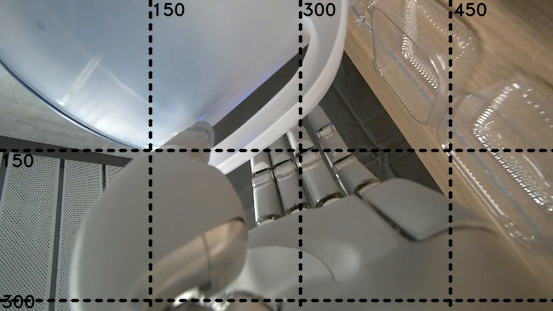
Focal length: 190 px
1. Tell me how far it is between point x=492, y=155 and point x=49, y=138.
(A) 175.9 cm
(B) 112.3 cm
(A)
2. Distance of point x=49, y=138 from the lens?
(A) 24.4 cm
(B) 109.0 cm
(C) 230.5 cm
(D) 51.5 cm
(B)
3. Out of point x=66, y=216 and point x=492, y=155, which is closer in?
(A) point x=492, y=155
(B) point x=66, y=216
(A)
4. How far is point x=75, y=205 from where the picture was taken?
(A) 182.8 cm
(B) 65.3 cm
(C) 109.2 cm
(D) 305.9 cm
(C)
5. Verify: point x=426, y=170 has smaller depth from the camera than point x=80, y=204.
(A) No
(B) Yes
(B)
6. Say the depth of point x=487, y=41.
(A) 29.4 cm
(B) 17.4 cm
(B)
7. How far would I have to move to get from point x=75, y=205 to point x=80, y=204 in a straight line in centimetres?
1.8 cm
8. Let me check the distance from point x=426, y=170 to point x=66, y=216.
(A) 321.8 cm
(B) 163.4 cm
(B)
